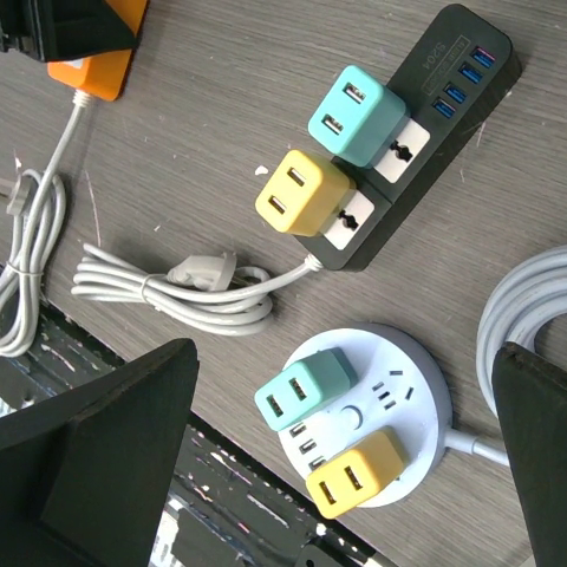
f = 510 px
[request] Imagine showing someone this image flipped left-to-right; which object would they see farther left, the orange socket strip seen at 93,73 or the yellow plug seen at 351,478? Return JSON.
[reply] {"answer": "the yellow plug"}
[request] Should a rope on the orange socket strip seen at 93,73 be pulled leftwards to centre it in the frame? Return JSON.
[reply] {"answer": "no"}
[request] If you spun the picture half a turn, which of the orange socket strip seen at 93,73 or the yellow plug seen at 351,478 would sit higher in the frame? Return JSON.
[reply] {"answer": "the yellow plug"}
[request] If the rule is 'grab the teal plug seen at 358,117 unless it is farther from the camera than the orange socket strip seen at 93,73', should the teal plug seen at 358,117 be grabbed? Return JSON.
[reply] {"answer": "yes"}
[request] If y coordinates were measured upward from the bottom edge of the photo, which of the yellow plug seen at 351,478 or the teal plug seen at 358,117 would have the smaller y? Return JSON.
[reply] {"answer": "the yellow plug"}
